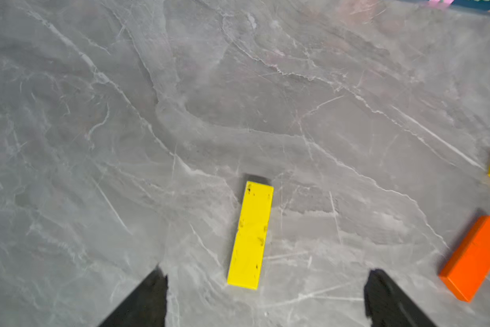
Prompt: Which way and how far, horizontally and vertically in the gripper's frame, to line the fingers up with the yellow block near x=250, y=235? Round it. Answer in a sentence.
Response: Aligning the claw with the yellow block near x=250, y=235 in the tool frame takes 2 centimetres to the left and 11 centimetres down.

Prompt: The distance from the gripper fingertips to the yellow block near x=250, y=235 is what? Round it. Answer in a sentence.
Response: Measured from the fingertips, the yellow block near x=250, y=235 is 17 centimetres away.

